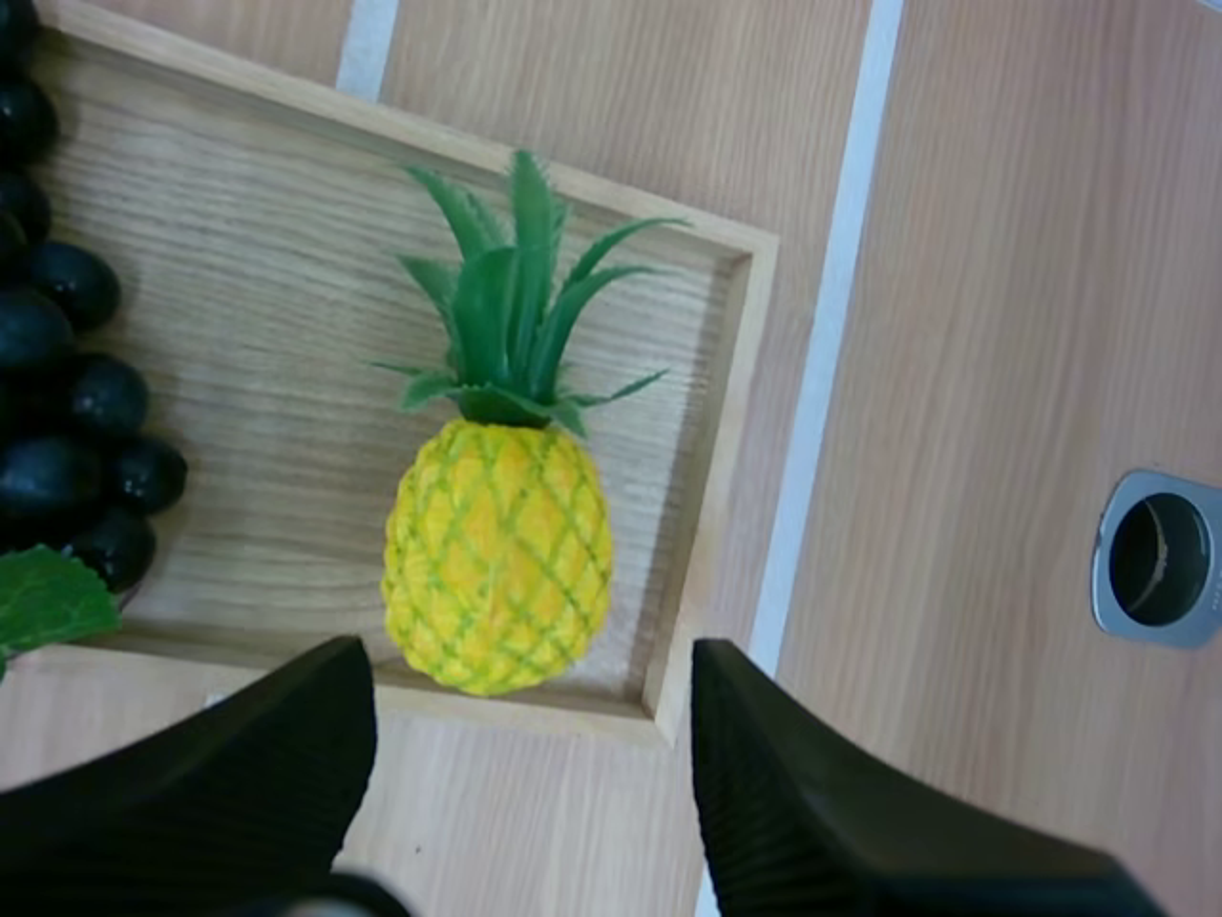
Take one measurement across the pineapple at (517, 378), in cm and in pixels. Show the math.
True size ≈ 11.7 cm
Opposite edges: (472, 691), (547, 181)
Apparent size = √((547 − 472)² + (691 − 181)²) = 515 px
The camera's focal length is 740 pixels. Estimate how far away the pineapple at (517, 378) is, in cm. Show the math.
Depth = focal length × true size ÷ apparent size = 740 × 11.7 ÷ 515 = 16.8 cm
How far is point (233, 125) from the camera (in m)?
0.20
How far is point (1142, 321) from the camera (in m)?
0.29
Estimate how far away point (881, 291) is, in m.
0.26
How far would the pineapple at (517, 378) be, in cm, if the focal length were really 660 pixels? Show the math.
Depth = focal length × true size ÷ apparent size = 660 × 11.7 ÷ 515 = 15.0 cm
